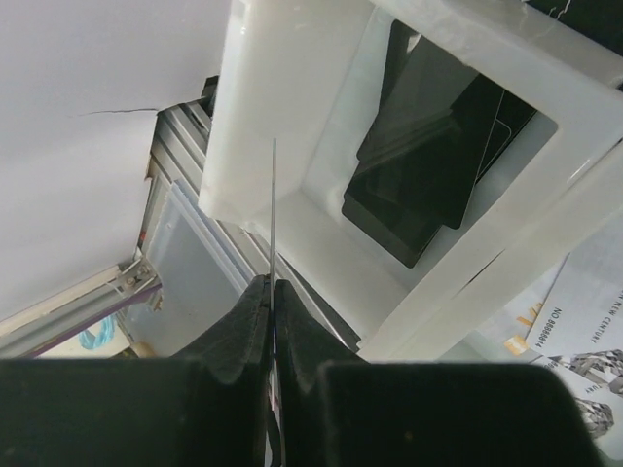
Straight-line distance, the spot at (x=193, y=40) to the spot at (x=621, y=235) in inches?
10.7

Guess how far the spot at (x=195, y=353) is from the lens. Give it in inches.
3.1

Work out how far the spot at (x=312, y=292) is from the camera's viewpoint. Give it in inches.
9.9

